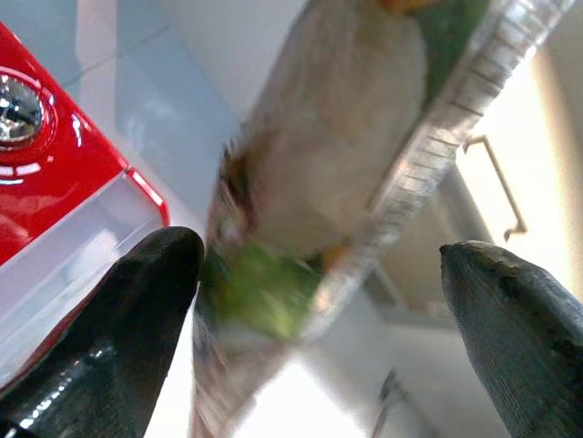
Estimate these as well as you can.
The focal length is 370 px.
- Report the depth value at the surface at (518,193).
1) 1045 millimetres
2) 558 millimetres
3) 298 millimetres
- 2
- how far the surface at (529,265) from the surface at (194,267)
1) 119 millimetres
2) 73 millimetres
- 2
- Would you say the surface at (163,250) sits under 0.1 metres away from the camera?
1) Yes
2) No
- 1
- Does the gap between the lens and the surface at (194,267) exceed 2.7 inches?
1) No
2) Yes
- 2
